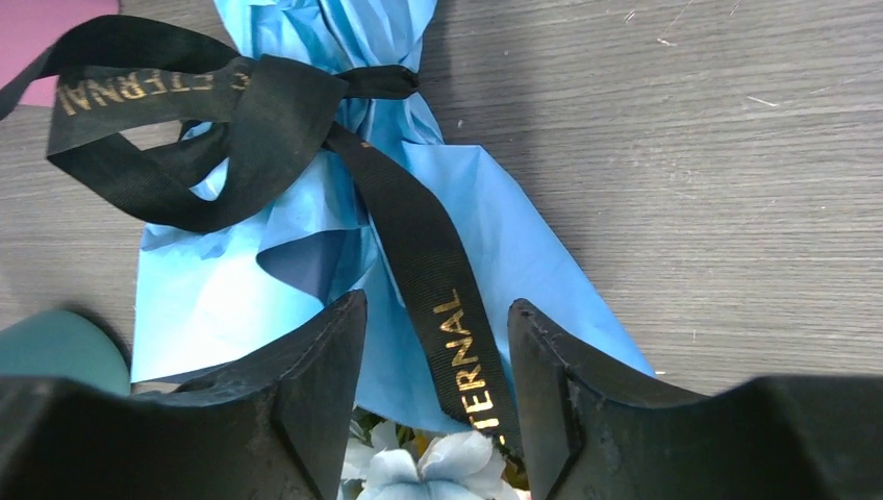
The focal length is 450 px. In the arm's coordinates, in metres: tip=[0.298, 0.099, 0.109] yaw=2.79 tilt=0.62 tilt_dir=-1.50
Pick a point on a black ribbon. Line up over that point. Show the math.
Black ribbon: at (145, 72)
Where the gripper would land: (434, 302)
Offset right in the image ~ -0.089 m
Offset up in the image ~ 0.071 m
Image right, in the arm's axes = (cos(yaw), sin(yaw)) = (cos(2.79), sin(2.79)) = (-0.939, 0.344)
Image up, in the arm's axes = (-sin(yaw), cos(yaw)) = (-0.344, -0.939)
Move = offset right * image right + offset up * image up = -0.089 * (-0.939, 0.344) + 0.071 * (-0.344, -0.939) = (0.059, -0.097) m
Target = tip + move = (0.298, 0.099) + (0.059, -0.097) = (0.357, 0.002) m
Distance to move = sqrt(0.059**2 + (-0.097)**2) = 0.114 m
Already lined up (within 0.02 m)? 0.114 >= 0.02, so no
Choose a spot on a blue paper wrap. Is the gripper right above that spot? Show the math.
Blue paper wrap: at (234, 283)
Where the gripper would land: (434, 302)
Offset right in the image ~ -0.078 m
Offset up in the image ~ -0.002 m
Image right, in the arm's axes = (cos(yaw), sin(yaw)) = (cos(2.79), sin(2.79)) = (-0.939, 0.344)
Image up, in the arm's axes = (-sin(yaw), cos(yaw)) = (-0.344, -0.939)
Move = offset right * image right + offset up * image up = -0.078 * (-0.939, 0.344) + (-0.002) * (-0.344, -0.939) = (0.074, -0.025) m
Target = tip + move = (0.298, 0.099) + (0.074, -0.025) = (0.372, 0.074) m
Distance to move = sqrt(0.074**2 + (-0.025)**2) = 0.078 m
Lined up (within 0.02 m)? 0.078 >= 0.02, so no
